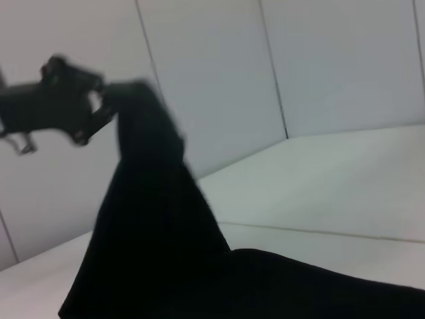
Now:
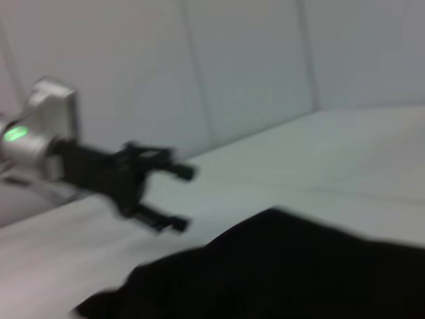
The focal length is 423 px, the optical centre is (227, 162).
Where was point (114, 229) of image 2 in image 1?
hidden
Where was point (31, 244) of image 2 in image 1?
[1, 295]
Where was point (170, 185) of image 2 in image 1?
hidden
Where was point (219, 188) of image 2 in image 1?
hidden
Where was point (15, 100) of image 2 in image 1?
out of view
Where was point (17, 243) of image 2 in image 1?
out of view
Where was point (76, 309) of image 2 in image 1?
out of view
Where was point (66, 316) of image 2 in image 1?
out of view
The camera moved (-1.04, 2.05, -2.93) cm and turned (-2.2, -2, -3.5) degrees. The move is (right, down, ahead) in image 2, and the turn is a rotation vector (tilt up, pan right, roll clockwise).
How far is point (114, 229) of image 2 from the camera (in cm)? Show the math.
In image 1: hidden, so can't triangulate
Depth ~ 64.2 cm
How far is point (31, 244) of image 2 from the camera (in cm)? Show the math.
In image 1: (1, 295)
Lens distortion: small
With the camera's turn undone = (1, 295) rotated by (2.2, 2, 3.5) degrees = (15, 262)
Shift in y = 262 - 244 = 18 px
Pixels from centre = 262 - 162 = 100 px
Depth = (focal length * move down - pixels from centre * move ahead) / shift = (423 * 2.05 - 100 * (-2.93)) / 18 = (867.15 - (-293)) / 18 = 1160.15 / 18 = 64.5 cm
